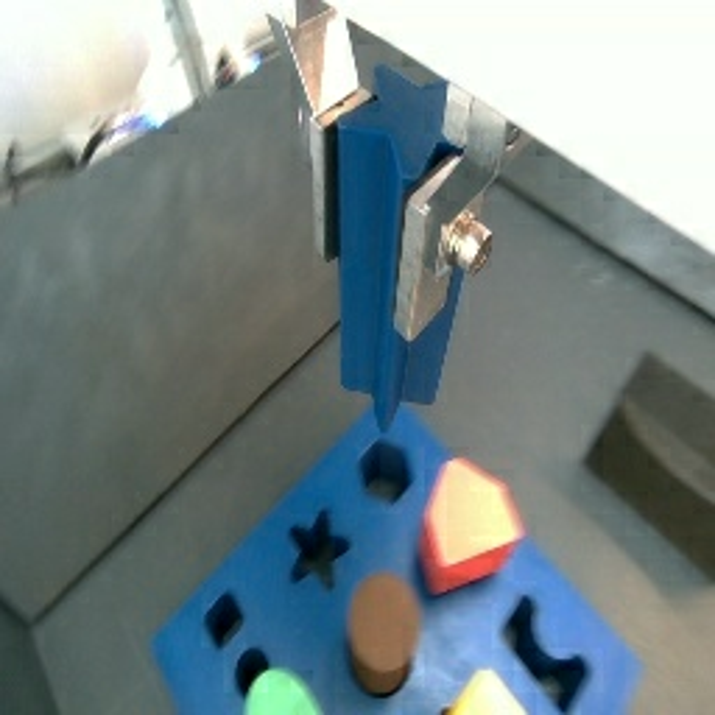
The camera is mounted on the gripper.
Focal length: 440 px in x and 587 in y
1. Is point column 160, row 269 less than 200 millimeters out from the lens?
no
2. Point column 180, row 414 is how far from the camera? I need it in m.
0.394 meters
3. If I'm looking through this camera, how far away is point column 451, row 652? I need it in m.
0.283 meters
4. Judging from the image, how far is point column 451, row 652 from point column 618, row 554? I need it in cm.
17.9 centimeters
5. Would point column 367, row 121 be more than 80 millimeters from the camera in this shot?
yes
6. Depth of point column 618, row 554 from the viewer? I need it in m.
0.363 meters
